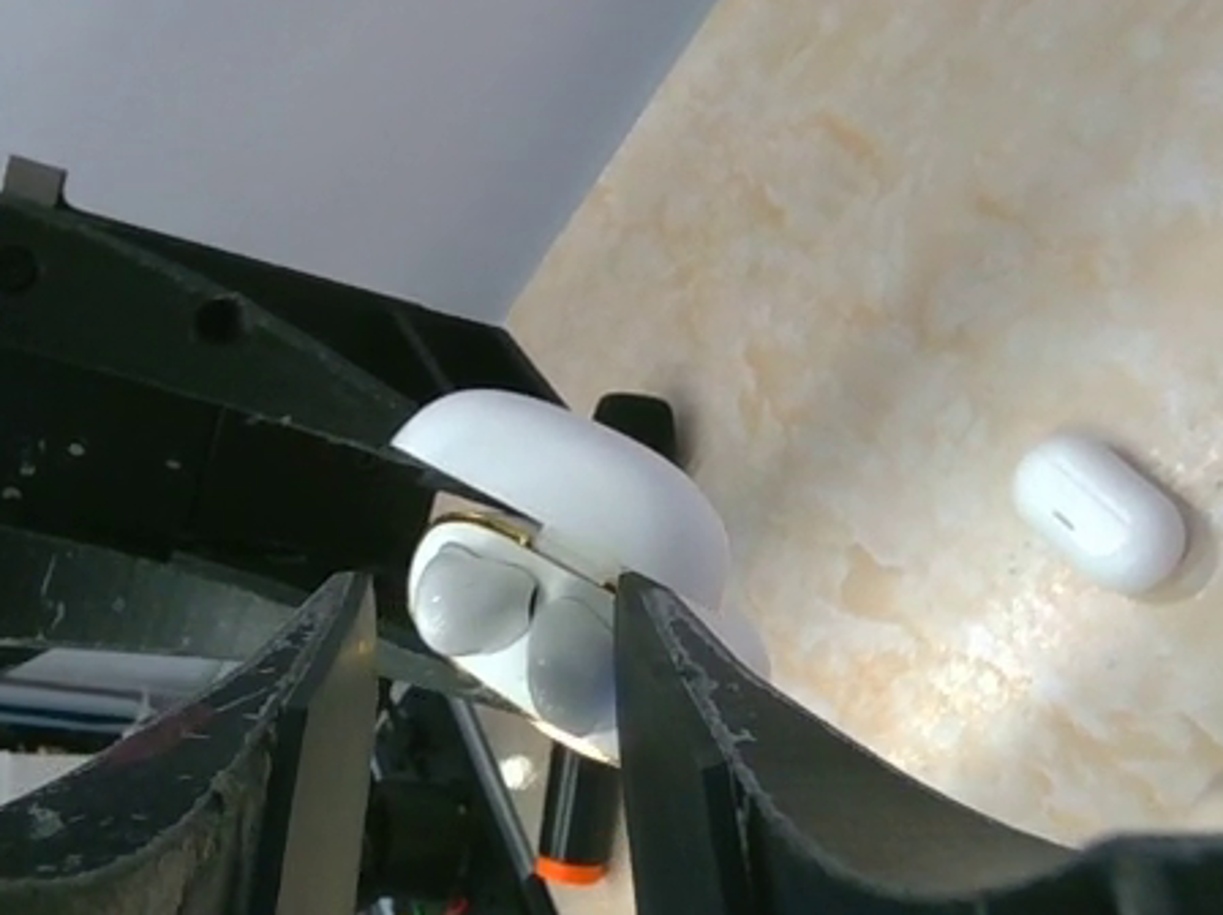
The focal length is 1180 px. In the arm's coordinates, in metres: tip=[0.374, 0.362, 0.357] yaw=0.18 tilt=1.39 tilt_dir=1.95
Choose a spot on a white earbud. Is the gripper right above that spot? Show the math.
White earbud: pixel (475, 592)
Where the gripper would land: (551, 606)
Error right in the image ≈ -0.011 m
Error up in the image ≈ 0.003 m
Image right, in the arm's axes = (cos(yaw), sin(yaw)) = (cos(0.18), sin(0.18)) = (0.984, 0.179)
Image up, in the arm's axes = (-sin(yaw), cos(yaw)) = (-0.179, 0.984)
Move = error right × image right + error up × image up = -0.011 × (0.984, 0.179) + 0.003 × (-0.179, 0.984) = (-0.011, 0.001) m
Goal = tip + move = (0.374, 0.362) + (-0.011, 0.001) = (0.363, 0.363) m
Length of the move = √((-0.011)² + 0.001²) = 0.011 m
Lined up (within 0.02 m)? 0.011 < 0.02, so yes
